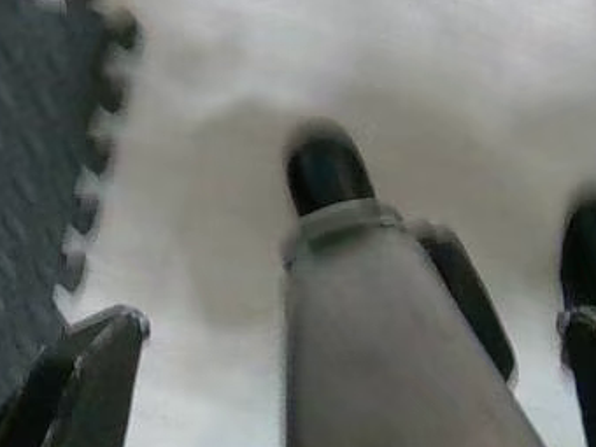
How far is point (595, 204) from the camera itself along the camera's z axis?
2.093 feet

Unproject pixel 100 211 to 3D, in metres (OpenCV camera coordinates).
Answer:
(-0.167, -0.010, 0.607)

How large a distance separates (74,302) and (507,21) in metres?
0.443

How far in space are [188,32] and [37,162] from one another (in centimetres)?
16.4

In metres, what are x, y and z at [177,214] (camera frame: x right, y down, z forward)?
(-0.103, -0.008, 0.614)

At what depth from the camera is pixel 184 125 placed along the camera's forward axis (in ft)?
1.976

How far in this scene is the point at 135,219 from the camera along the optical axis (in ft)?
2.003

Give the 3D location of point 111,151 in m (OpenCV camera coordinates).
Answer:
(-0.157, -0.061, 0.605)

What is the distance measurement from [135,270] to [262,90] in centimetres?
18.8

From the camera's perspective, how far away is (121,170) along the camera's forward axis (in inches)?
23.87

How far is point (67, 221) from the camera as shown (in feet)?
1.977

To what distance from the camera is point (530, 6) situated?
61.1 cm

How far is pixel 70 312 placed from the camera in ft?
2.026

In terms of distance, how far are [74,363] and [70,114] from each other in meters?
0.537

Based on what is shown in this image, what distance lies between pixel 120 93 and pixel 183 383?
25.9 cm

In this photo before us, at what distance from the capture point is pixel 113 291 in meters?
0.618

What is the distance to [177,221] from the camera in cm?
61.5

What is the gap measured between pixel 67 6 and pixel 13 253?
0.209 meters
